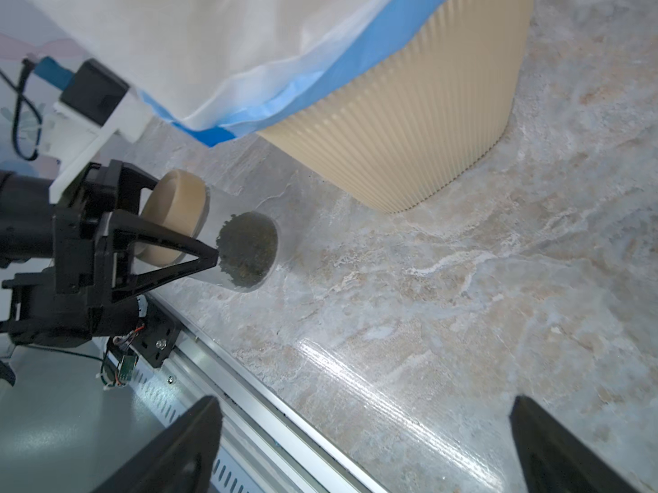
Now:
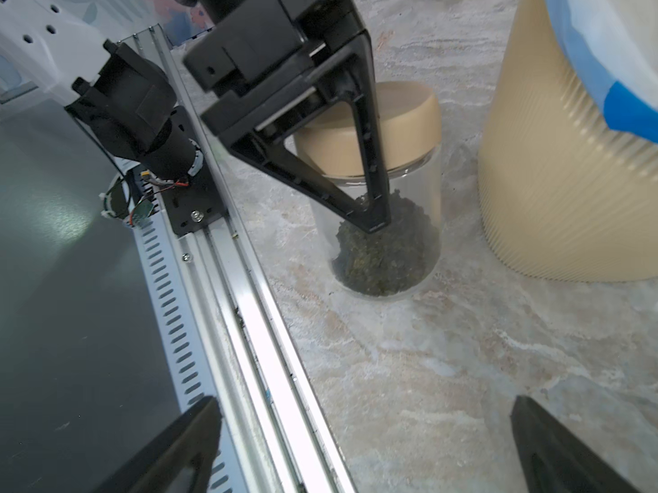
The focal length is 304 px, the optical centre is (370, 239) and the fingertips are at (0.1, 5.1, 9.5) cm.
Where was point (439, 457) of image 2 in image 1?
[412, 403]
